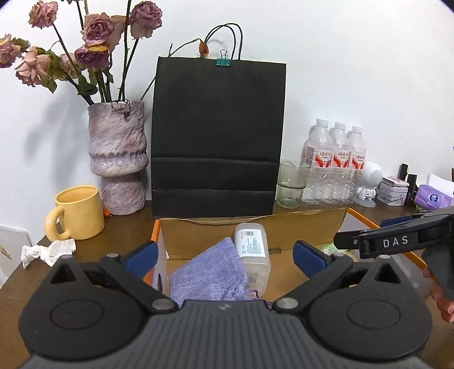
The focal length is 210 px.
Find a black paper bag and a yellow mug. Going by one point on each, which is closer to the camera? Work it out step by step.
Black paper bag: pixel (216, 126), depth ≈ 38.2 cm
Yellow mug: pixel (78, 209), depth ≈ 30.0 cm
Comparison: 30.0 < 38.2
Closer: yellow mug
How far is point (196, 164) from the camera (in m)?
0.40
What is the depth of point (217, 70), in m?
0.35
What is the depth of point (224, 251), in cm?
24.3
